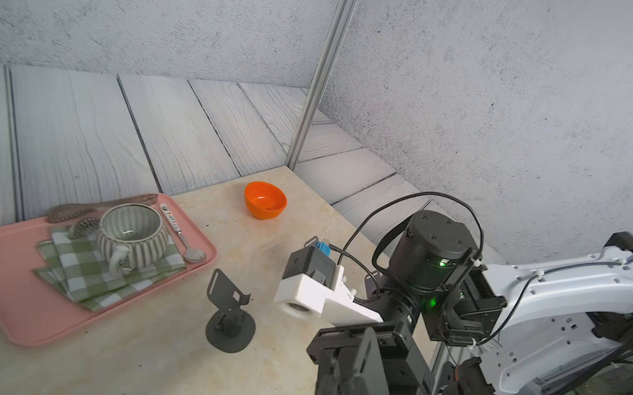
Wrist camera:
Camera distance of the spot at 153,112? Tell me briefly. -> Roughly 572 mm.
From the spot at 153,112, how far is the spot at 189,124? Tell me briefly. -> Just about 75 mm.
Report the depth value at the spot at 528,347. Tell me briefly. -> Roughly 394 mm.
I'd like the distance from the camera to the spot at 189,124. Tell me briefly. -> The camera is 637 mm from the spot at 189,124.
What's the camera depth reading for the spot at 441,294? Tell me briefly. -> Depth: 260 mm.
Is the spot at 176,163 in excess of 300 mm from the lens? -> Yes
